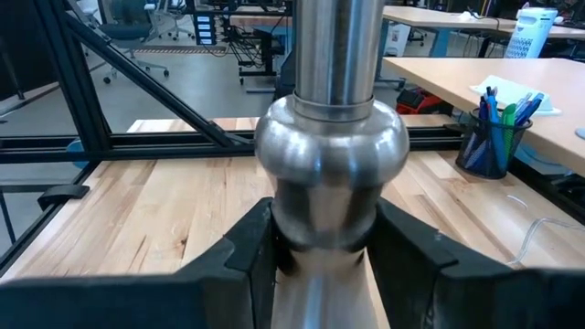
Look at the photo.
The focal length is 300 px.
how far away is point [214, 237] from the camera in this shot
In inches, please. 14.8
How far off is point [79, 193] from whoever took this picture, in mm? 432
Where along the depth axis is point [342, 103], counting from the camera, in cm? 6.4
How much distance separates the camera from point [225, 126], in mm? 665
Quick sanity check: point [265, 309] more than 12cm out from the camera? No.
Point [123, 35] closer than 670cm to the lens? Yes.
